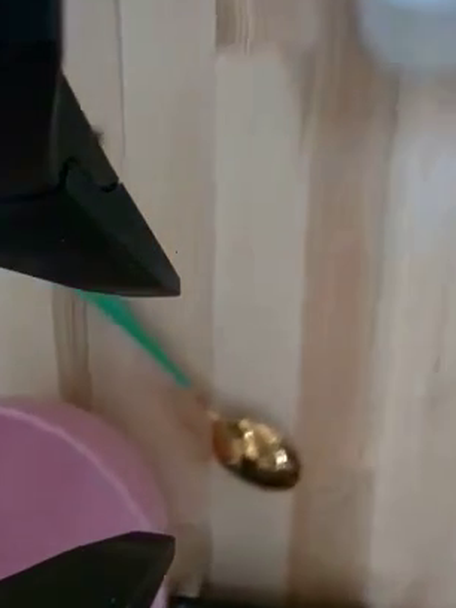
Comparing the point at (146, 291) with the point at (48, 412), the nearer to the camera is the point at (146, 291).
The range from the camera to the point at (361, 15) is 21.9 centimeters.
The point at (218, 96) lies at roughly 23.6 centimeters from the camera.
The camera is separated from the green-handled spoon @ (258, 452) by 24.7 centimeters.
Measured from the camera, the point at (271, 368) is 24.6 centimeters away.
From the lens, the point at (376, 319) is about 23.3 centimeters away.
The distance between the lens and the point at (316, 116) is 22.8 centimeters.
